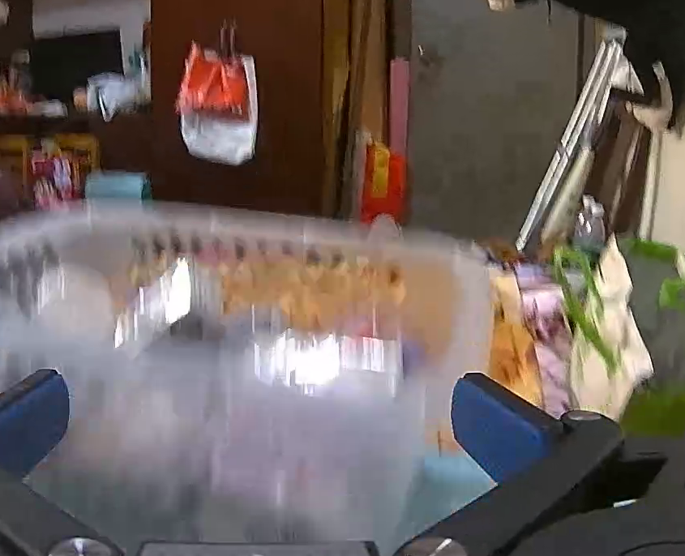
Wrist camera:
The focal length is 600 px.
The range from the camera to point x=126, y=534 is 259mm.
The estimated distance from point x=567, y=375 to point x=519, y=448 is 933mm.
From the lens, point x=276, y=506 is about 225mm away.
